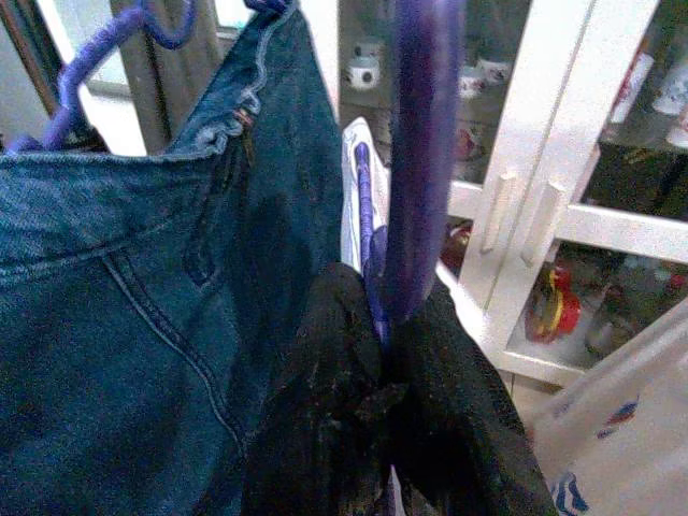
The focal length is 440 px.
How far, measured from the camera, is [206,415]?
0.180 metres

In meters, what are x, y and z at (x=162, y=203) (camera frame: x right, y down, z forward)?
(-0.056, -0.015, 0.133)

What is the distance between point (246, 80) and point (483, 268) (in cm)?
63.8

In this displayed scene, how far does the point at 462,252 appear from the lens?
759 millimetres

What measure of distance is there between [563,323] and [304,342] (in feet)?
2.955

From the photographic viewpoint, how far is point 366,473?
60 mm

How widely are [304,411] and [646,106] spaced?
746 mm

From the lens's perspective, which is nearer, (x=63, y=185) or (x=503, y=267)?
(x=63, y=185)

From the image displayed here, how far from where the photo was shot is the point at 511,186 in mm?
641

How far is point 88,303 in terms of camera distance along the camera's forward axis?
0.121m

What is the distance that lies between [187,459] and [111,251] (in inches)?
3.77

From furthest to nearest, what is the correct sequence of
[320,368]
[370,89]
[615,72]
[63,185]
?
[370,89], [615,72], [63,185], [320,368]

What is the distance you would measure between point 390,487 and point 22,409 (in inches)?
3.90

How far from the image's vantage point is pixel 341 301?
0.074 metres

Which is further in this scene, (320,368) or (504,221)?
(504,221)

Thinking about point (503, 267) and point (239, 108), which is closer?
point (239, 108)

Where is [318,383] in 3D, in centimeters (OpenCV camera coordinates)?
(-0.4, 1.8, 6.0)

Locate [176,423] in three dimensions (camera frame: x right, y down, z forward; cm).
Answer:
(-6.3, 6.4, 16.1)

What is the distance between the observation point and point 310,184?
0.299m

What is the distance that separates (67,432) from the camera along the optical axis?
0.386ft

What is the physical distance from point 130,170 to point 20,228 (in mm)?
29

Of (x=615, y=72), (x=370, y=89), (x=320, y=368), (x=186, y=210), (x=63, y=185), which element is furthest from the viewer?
(x=370, y=89)

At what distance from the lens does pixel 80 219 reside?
0.110 meters
